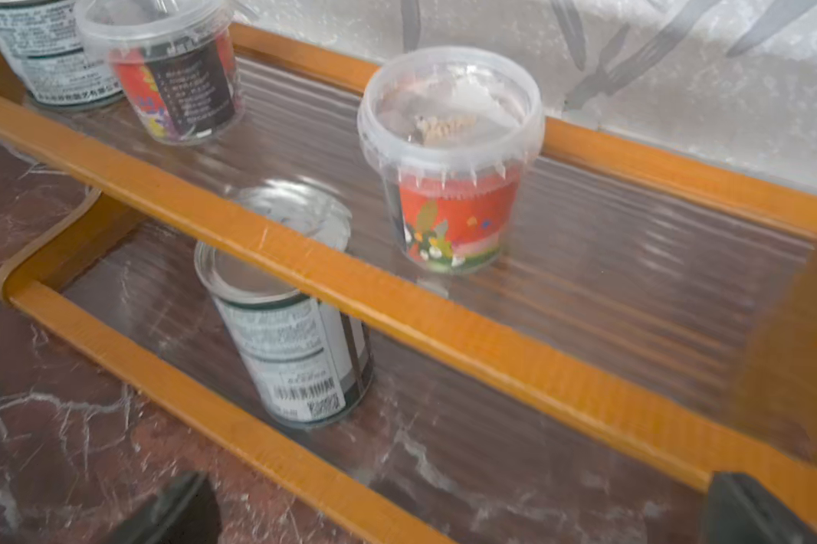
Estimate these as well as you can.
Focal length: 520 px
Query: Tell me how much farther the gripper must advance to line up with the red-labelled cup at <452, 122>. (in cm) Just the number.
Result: 12.4
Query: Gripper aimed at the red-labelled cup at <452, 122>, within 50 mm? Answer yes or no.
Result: Yes.
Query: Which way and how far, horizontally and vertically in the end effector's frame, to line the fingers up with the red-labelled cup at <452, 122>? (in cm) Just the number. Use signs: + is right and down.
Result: [-0.4, -2.4]
